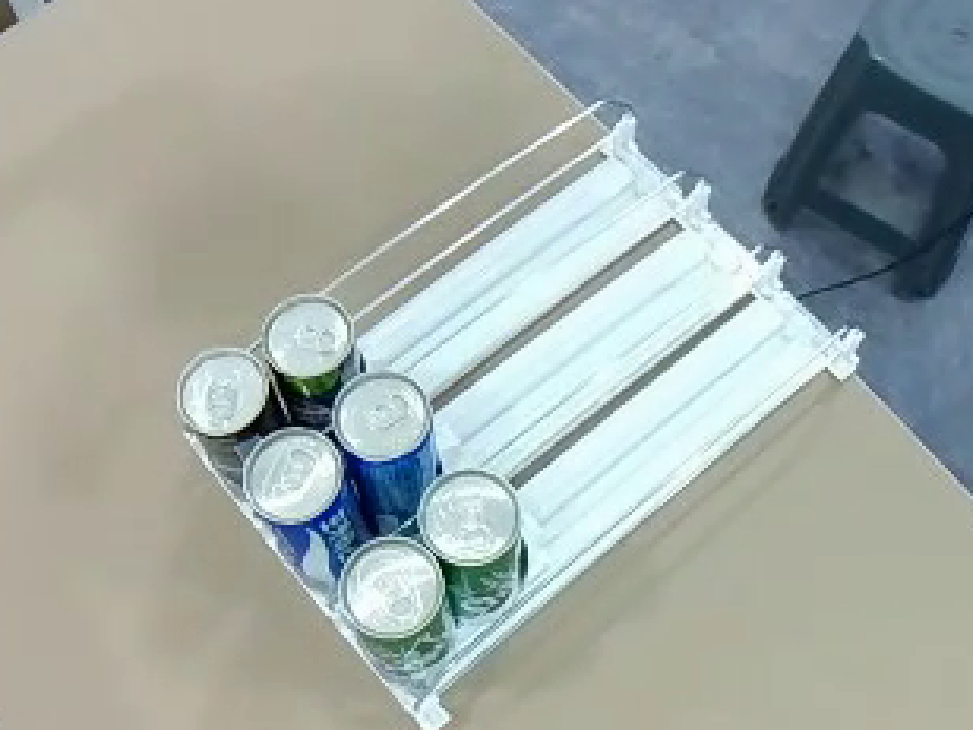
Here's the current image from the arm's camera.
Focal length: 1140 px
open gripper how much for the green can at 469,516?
roughly 0.044 metres
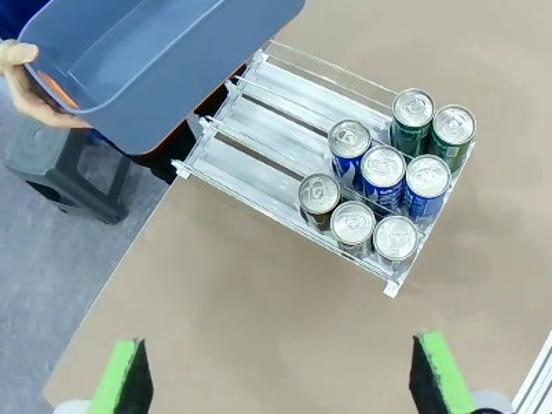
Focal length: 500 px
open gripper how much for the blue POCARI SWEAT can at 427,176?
roughly 0.050 metres
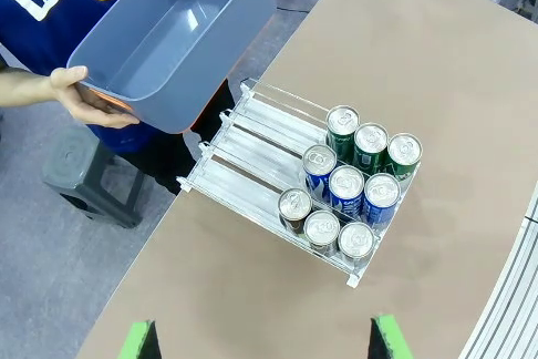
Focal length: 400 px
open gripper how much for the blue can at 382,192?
roughly 0.046 metres
